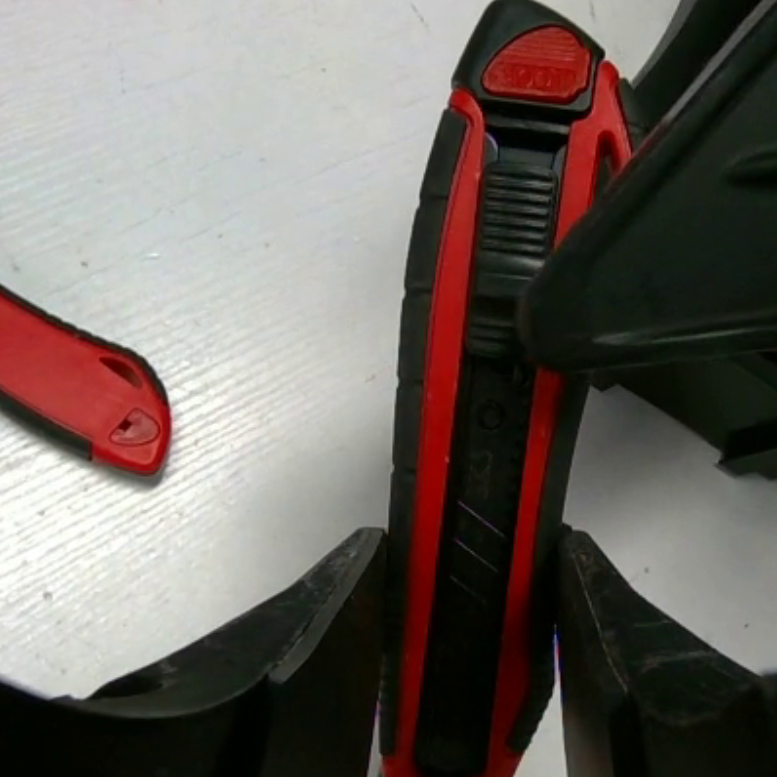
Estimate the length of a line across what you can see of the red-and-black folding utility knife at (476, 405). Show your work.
Physical span ≈ 3.2 cm
Edges: (398, 394), (578, 420)
Span in the image = √((578 - 398)² + (420 - 394)²) = 182 px
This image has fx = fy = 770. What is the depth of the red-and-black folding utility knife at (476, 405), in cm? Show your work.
Distance = focal length · physical span / span in the image = 770 · 3.2 / 182 = 13.5 cm
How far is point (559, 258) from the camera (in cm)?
10.3
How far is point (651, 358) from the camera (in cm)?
10.4
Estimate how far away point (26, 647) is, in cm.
25.0
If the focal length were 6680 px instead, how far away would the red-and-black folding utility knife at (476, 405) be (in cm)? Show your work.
Distance = focal length · physical span / span in the image = 6680 · 3.2 / 182 = 117.5 cm
